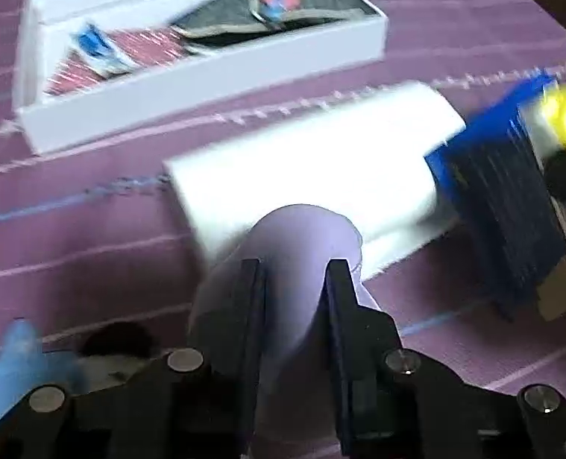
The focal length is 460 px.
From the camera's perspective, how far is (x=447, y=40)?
1.175 ft

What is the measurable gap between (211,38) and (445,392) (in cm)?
28.8

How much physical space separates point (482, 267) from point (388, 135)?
8.1cm

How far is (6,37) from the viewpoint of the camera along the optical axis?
0.370m

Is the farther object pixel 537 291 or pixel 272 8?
pixel 272 8

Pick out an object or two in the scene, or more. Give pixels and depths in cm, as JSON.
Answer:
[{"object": "white open box", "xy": [207, 95], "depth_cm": 29.6}, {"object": "white paper roll", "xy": [319, 155], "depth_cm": 19.5}]

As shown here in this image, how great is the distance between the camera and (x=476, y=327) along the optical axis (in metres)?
0.209

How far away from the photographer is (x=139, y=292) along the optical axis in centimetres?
22.1

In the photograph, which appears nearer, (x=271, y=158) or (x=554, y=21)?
(x=271, y=158)

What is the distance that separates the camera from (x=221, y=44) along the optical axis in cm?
30.0

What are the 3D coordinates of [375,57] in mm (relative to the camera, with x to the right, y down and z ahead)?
(72, -132, 332)

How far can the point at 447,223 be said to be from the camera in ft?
0.748

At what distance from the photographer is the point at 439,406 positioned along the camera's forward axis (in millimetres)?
67

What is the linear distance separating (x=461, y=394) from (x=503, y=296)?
165 mm

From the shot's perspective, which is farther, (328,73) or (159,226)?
(328,73)

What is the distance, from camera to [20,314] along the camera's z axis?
209mm

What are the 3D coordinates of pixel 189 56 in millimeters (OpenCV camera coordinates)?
(-66, -120, 299)

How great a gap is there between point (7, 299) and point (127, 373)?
10.1 centimetres
